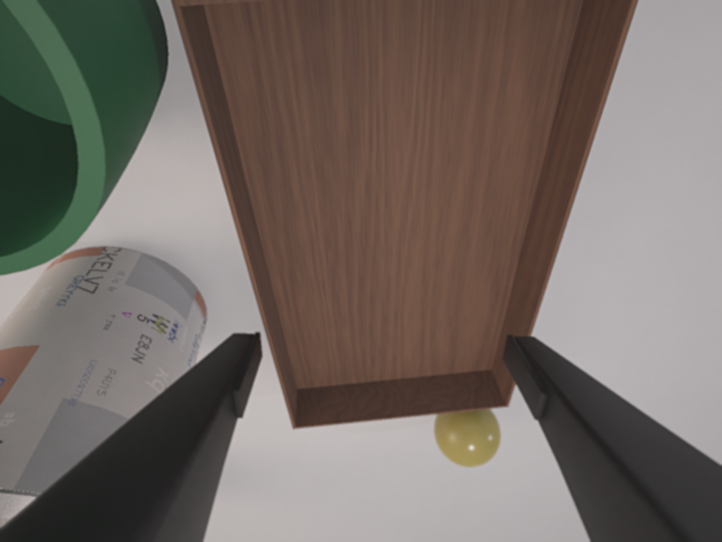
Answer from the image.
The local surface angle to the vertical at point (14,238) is 2 deg.
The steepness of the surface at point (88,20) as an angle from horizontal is 87 deg.
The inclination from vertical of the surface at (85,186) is 90 deg.
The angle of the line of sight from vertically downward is 39 deg.
